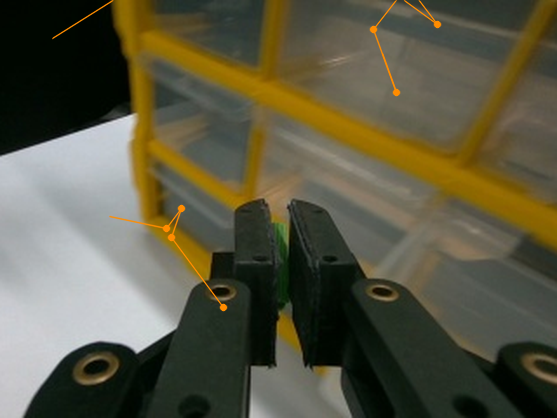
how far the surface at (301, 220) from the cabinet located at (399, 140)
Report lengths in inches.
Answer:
4.7
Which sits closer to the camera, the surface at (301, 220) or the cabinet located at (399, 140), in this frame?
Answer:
surface at (301, 220)
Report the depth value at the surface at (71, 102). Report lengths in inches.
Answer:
44.2
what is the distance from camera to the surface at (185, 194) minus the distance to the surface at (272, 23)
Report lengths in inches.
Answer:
4.6
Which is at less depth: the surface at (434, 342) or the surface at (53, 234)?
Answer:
surface at (434, 342)
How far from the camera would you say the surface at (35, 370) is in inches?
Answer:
11.0
